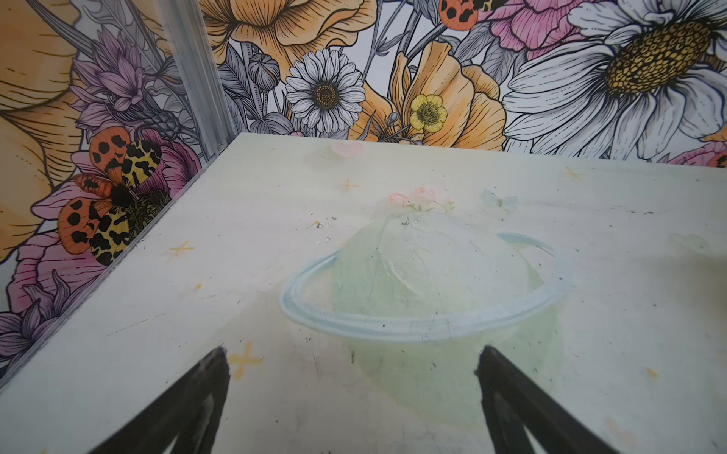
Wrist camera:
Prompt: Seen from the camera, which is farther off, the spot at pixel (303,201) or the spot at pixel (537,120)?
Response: the spot at pixel (537,120)

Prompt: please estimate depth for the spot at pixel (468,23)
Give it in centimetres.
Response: 34.4 cm

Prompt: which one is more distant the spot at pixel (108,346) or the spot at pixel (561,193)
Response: the spot at pixel (561,193)

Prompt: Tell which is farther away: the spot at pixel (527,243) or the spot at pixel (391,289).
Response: the spot at pixel (527,243)

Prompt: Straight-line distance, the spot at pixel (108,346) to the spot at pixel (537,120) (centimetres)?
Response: 57.3 cm

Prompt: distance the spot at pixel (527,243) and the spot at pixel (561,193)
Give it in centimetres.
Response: 12.6 cm

